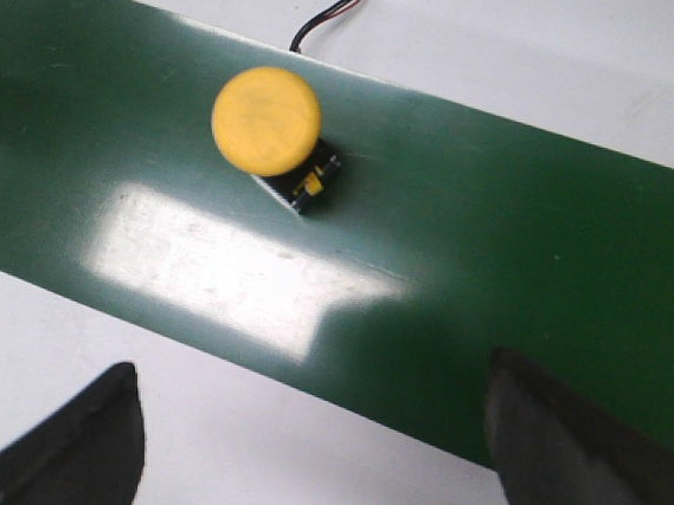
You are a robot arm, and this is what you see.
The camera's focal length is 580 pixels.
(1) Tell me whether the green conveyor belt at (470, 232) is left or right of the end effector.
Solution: Right
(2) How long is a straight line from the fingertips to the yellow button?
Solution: Approx. 11 cm
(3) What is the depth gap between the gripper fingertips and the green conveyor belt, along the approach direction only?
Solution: Approx. 15 cm
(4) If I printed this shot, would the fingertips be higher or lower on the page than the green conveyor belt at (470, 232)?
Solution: Lower
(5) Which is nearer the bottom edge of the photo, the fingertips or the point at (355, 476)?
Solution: The point at (355, 476)
